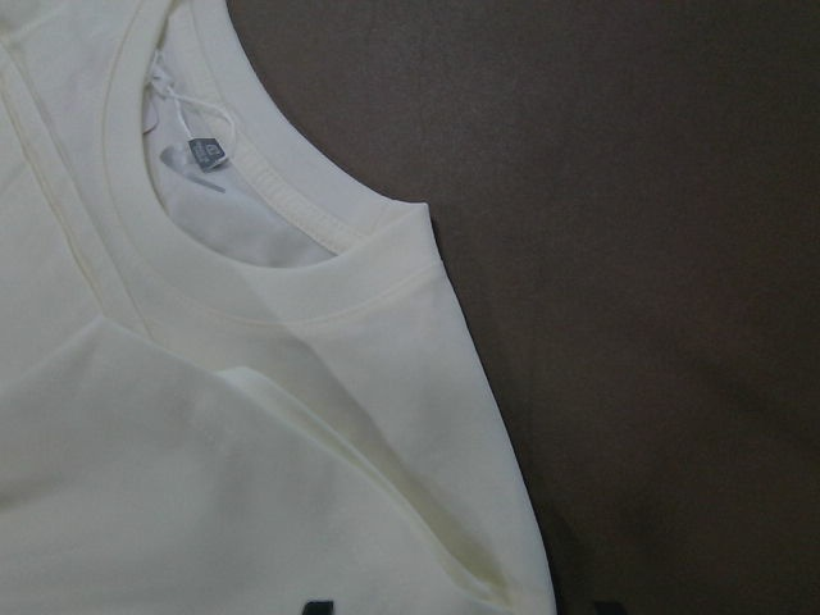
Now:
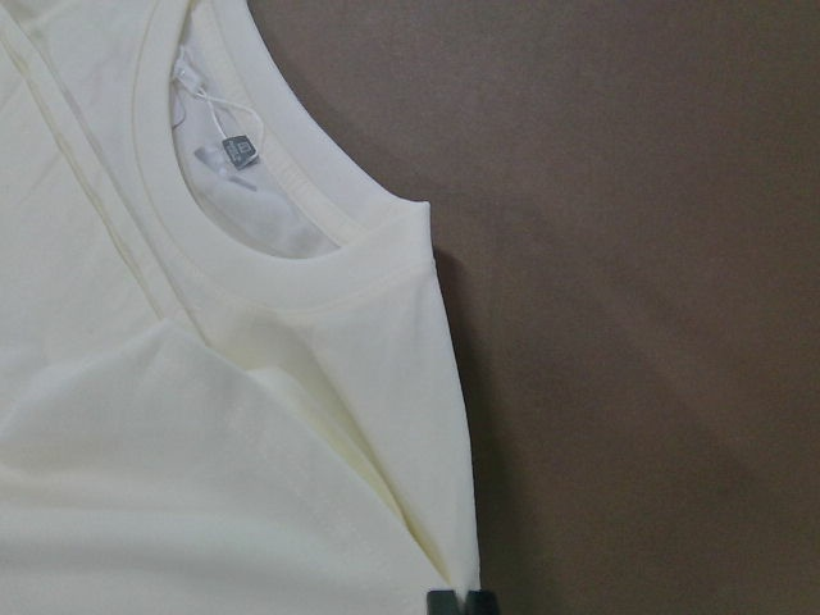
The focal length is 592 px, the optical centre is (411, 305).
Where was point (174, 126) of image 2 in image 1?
[146, 132]
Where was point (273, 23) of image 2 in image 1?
[253, 26]
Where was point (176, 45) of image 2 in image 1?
[152, 50]
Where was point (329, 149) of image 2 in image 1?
[306, 149]
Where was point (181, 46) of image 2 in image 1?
[157, 51]
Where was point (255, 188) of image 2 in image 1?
[223, 190]
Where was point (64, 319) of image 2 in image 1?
[14, 336]
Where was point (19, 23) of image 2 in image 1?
[0, 36]
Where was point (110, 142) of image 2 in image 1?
[78, 150]
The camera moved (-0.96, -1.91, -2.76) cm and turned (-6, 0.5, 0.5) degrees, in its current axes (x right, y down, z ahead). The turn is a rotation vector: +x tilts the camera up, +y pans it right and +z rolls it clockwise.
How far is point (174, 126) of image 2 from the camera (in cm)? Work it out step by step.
In image 1: (146, 132)
Lens distortion: small
Corrected for the turn = (146, 132) rotated by (6, -0.5, -0.5) degrees = (128, 64)
Shift in y = 64 - 126 = -62 px
Pixels from centre = 64 - 305 = -241 px
Depth = (focal length * move down - pixels from centre * move ahead) / shift = (592 * (-1.91) - (-241) * (-2.76)) / (-62) = (-1130.72 - 665.16) / (-62) = -1795.88 / (-62) = 29.0 cm
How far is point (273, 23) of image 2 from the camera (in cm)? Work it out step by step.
In image 1: (253, 26)
Lens distortion: small
Corrected for the turn = (253, 26) rotated by (6, -0.5, -0.5) degrees = (235, -53)
Shift in y = -53 - 23 = -76 px
Pixels from centre = -53 - 305 = -358 px
Depth = (focal length * move down - pixels from centre * move ahead) / shift = (592 * (-1.91) - (-358) * (-2.76)) / (-76) = (-1130.72 - 988.08) / (-76) = -2118.8 / (-76) = 27.9 cm
